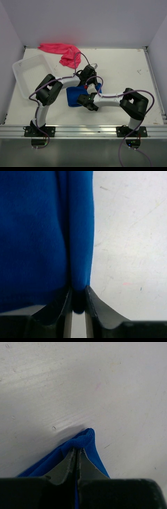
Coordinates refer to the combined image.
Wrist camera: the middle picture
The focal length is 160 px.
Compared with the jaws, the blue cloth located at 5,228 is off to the left.
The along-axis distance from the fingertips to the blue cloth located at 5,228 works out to 0.027 m.
